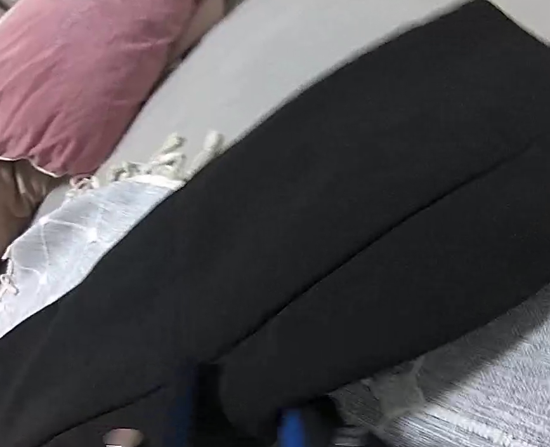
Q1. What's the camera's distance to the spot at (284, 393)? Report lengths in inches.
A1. 4.0 inches

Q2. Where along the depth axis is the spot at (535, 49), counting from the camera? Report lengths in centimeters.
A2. 14.9 centimeters

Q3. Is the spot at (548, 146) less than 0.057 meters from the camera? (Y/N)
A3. N

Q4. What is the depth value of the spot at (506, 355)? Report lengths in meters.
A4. 0.100 meters

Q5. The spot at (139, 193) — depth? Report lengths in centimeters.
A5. 30.2 centimeters

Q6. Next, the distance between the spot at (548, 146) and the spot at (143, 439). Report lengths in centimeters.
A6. 15.7 centimeters

